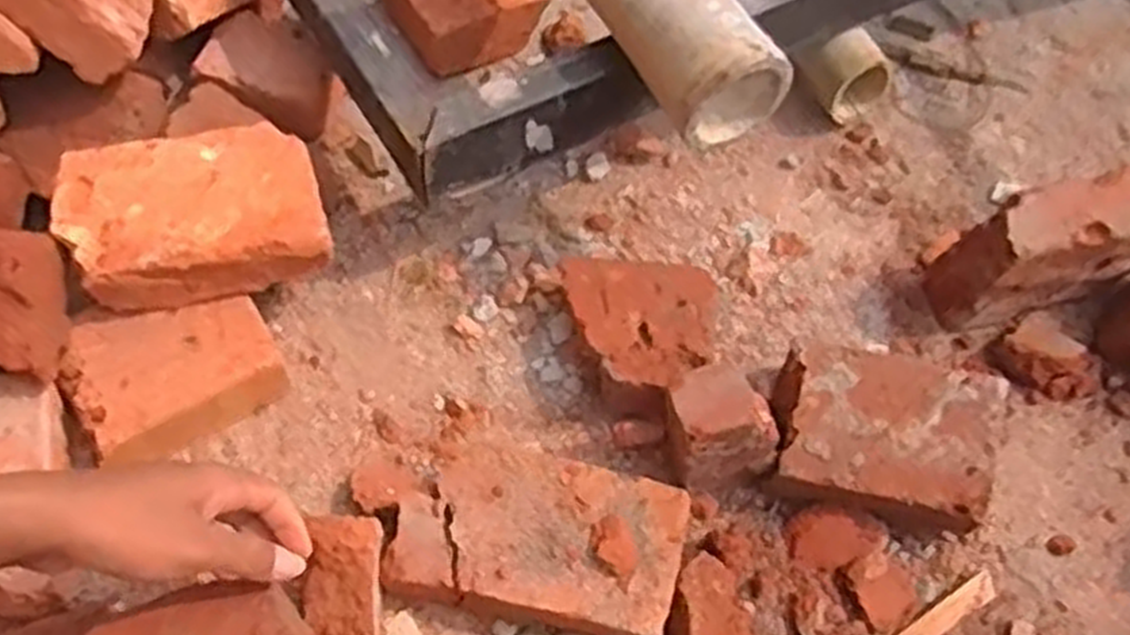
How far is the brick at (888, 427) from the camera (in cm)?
66.8
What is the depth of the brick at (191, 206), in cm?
67.5
